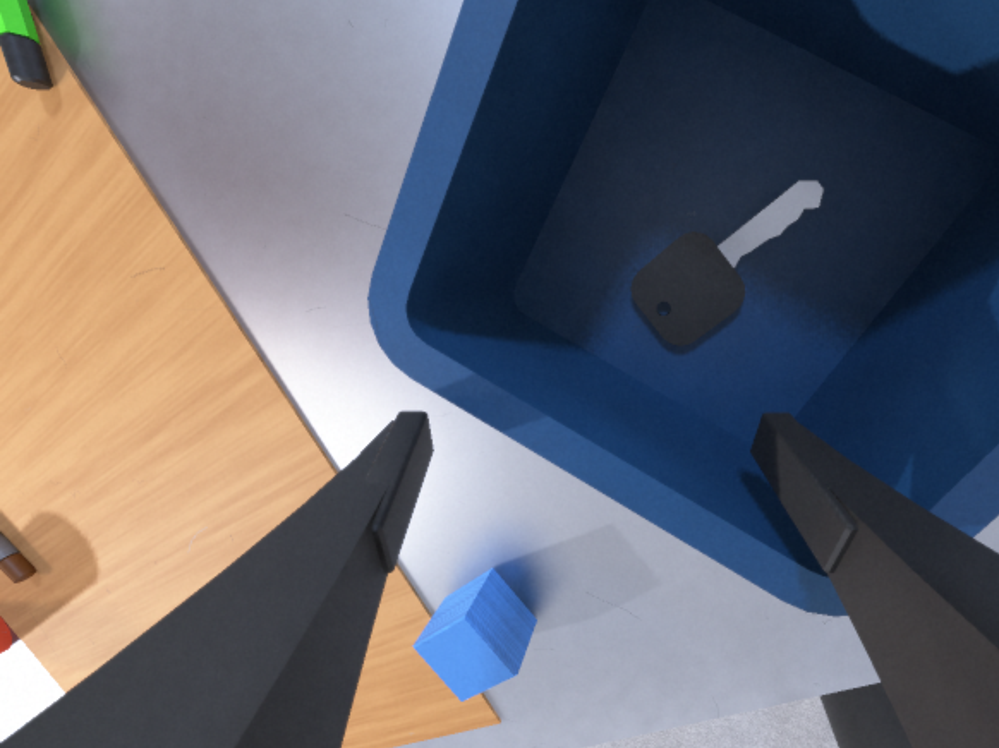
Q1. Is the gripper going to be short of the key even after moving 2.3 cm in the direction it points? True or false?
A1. true

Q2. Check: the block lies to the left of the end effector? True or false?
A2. true

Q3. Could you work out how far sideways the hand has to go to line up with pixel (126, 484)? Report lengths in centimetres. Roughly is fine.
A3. left by 21 cm

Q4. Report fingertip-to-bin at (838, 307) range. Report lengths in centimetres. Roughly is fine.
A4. 8 cm

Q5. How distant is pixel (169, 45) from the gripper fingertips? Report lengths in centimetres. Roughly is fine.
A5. 19 cm

